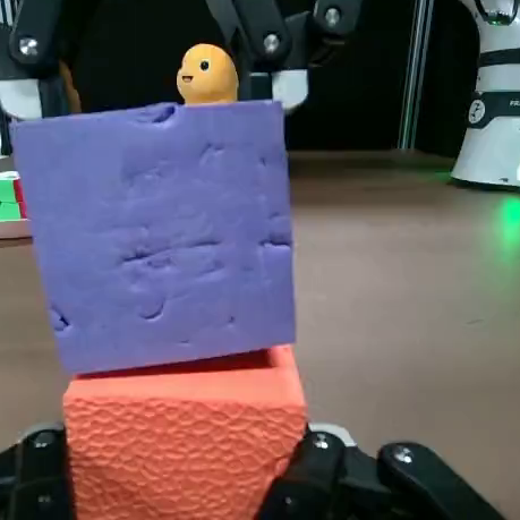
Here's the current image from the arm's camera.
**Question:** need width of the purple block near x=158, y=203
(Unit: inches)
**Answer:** 2.1 in.

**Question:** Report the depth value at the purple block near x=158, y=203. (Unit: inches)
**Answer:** 3.6 in.

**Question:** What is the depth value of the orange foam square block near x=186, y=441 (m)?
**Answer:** 0.100 m.

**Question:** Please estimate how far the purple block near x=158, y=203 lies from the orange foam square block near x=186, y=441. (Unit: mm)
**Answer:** 54 mm.

